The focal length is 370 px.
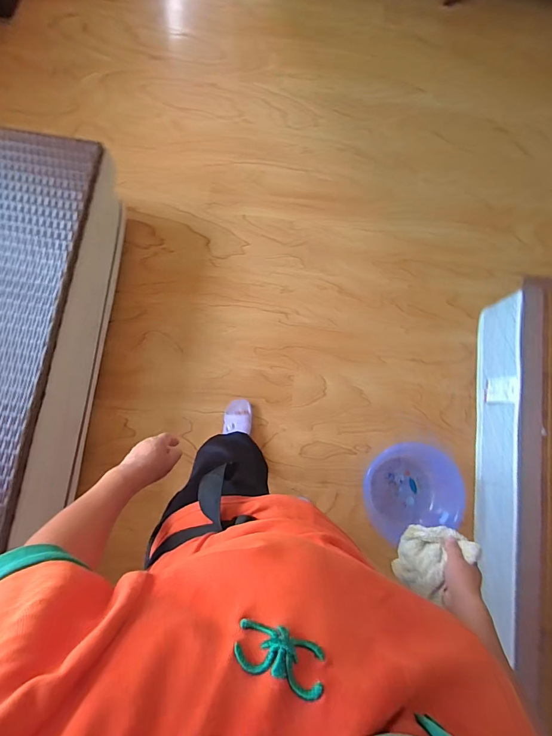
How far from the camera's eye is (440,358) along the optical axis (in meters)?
1.369

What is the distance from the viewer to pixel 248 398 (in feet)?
4.237

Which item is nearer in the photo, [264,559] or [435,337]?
[264,559]

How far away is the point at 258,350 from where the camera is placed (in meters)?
1.329

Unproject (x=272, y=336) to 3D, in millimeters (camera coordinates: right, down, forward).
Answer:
(-12, -117, 1359)

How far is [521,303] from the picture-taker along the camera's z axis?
1198mm

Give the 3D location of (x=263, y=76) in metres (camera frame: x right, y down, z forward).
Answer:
(-0.050, -1.193, 1.520)

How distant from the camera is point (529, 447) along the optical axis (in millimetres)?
1144

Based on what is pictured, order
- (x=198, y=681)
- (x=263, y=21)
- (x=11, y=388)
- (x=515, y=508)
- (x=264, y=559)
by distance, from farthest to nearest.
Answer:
(x=263, y=21)
(x=515, y=508)
(x=11, y=388)
(x=264, y=559)
(x=198, y=681)

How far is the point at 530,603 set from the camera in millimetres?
1123

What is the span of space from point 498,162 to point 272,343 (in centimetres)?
107.1

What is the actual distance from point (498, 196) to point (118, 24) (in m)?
1.698

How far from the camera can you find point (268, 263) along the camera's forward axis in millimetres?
1377

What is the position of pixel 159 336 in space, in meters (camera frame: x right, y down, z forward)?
(-0.414, -0.111, 1.315)

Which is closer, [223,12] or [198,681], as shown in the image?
[198,681]

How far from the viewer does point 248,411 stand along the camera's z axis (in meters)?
1.258

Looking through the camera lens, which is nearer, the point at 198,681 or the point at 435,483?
the point at 198,681

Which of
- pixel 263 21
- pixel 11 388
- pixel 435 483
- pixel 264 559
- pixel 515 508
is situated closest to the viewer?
pixel 264 559

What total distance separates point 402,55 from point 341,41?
10.56 inches

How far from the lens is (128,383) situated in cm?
128.0

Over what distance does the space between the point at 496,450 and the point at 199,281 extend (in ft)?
3.852

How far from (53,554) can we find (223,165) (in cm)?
148.5

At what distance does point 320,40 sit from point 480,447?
5.853ft
